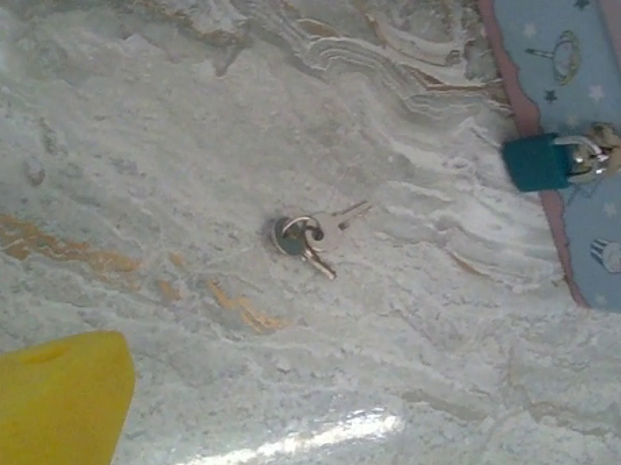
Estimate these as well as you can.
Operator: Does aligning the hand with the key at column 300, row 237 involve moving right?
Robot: no
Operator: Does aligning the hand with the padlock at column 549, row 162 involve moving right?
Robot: yes
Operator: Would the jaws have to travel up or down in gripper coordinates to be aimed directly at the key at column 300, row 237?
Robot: Move down.
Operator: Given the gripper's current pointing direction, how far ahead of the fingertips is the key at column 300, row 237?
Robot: 9.0 cm or so.
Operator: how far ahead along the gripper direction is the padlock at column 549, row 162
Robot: It's 13.8 cm.
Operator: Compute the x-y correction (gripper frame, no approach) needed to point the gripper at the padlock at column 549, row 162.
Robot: Move 7.3 cm right and 2.7 cm down.
